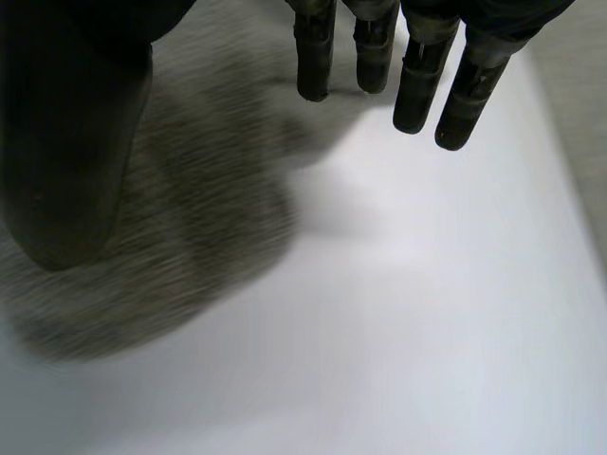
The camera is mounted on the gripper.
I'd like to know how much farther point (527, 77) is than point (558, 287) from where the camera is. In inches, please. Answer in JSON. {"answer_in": 6.8}
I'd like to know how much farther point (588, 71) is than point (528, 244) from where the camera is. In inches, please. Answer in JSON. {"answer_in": 4.8}
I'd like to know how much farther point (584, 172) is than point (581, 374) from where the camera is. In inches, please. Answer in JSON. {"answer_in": 5.8}
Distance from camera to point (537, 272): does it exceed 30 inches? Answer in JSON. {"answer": false}
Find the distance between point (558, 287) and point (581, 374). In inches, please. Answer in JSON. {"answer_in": 4.4}
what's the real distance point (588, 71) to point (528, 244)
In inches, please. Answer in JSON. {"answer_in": 14.0}
